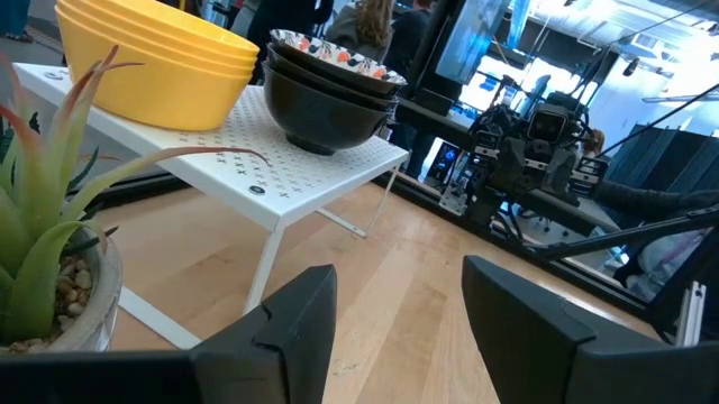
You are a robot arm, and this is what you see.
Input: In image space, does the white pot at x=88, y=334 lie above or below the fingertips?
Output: below
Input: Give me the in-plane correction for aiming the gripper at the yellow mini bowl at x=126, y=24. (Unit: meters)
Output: 0.133 meters to the left, 0.080 meters up
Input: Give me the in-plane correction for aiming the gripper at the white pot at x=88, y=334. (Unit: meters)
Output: 0.098 meters to the left, 0.023 meters down
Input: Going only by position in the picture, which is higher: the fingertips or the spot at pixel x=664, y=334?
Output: the fingertips
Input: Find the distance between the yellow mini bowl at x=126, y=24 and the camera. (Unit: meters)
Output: 0.187 meters
